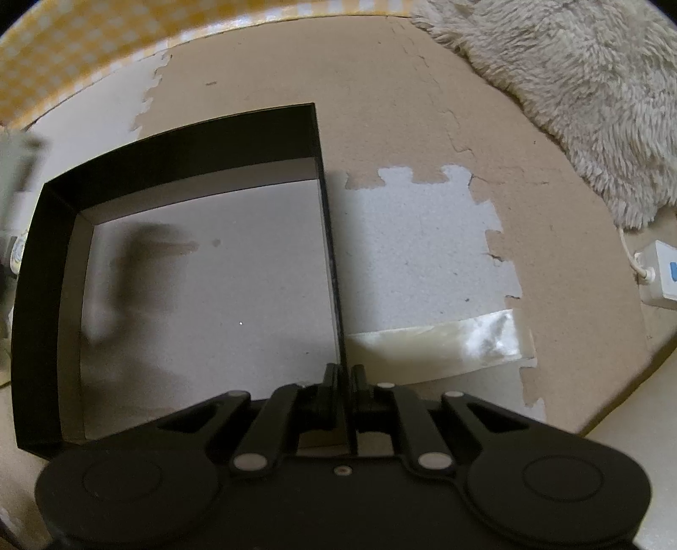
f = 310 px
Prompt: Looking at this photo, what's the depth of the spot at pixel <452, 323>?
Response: 179mm

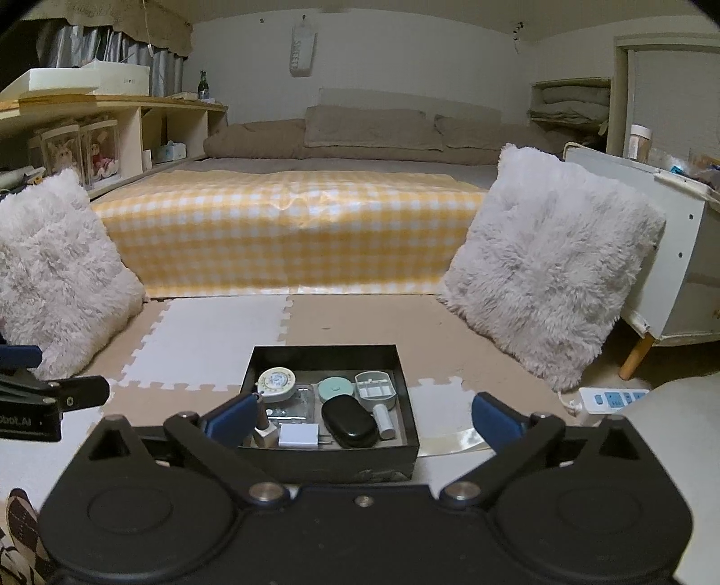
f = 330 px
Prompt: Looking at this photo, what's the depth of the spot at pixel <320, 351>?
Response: 461mm

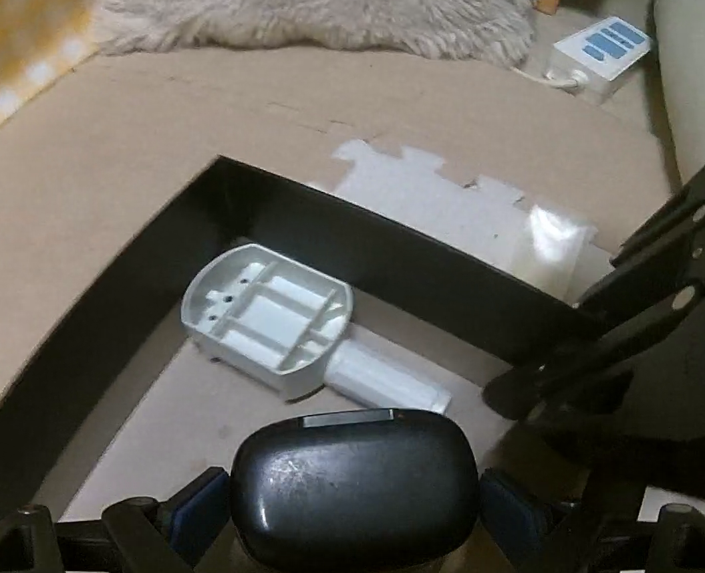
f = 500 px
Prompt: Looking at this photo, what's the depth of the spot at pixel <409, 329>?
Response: 200mm

